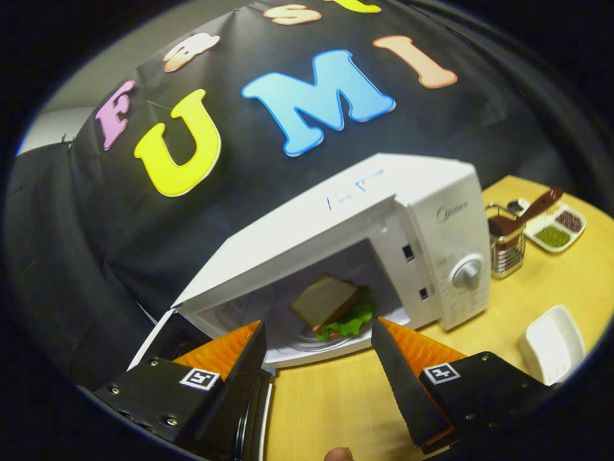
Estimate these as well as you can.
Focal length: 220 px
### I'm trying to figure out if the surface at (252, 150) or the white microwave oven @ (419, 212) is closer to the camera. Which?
The white microwave oven @ (419, 212)

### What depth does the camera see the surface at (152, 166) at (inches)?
19.4 in

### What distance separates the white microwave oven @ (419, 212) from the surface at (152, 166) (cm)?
69.7 cm

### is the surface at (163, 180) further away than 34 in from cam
Nope

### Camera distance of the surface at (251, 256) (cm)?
24.0 cm

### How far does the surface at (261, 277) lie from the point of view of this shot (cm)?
20.8 cm

